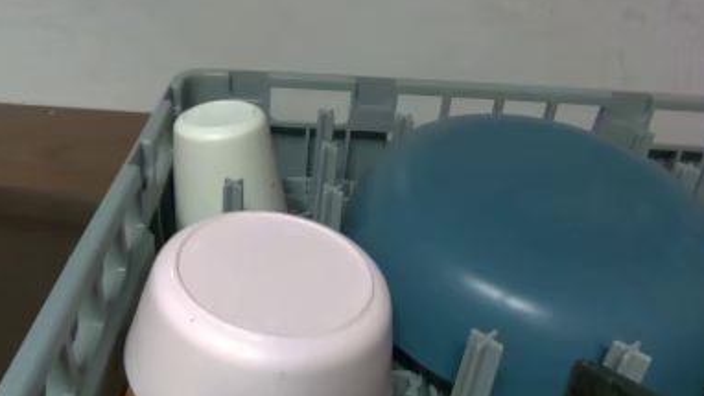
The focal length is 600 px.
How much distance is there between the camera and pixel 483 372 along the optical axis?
0.244 metres

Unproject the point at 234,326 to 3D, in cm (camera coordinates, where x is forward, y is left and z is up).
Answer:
(21.0, 4.2, -4.6)

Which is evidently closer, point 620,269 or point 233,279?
point 233,279

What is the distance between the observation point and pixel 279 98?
455mm

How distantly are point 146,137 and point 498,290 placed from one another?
0.680 feet

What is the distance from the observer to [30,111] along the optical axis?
0.580 meters

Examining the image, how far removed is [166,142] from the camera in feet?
1.171

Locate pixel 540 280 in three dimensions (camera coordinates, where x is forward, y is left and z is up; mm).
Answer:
(266, -77, -35)

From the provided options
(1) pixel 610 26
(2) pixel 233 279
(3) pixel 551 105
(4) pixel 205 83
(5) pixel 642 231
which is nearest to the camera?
(2) pixel 233 279

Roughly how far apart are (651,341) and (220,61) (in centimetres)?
45.4

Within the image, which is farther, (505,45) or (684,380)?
(505,45)

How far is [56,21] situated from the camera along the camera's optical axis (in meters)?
0.559

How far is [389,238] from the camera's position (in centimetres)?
29.3

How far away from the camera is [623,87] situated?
61.5 cm

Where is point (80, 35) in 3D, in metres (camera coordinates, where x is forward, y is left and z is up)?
(0.568, 0.273, 0.164)

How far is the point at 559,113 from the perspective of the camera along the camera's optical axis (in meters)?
0.493

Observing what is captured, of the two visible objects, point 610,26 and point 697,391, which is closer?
point 697,391

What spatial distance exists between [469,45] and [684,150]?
0.665 ft

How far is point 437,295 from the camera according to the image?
273 millimetres

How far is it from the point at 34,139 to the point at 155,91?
0.132 metres

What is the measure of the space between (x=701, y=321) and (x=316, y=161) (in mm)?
261

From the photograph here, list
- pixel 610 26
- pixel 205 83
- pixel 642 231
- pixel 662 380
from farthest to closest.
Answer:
1. pixel 610 26
2. pixel 205 83
3. pixel 642 231
4. pixel 662 380

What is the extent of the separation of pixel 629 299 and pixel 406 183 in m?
0.108
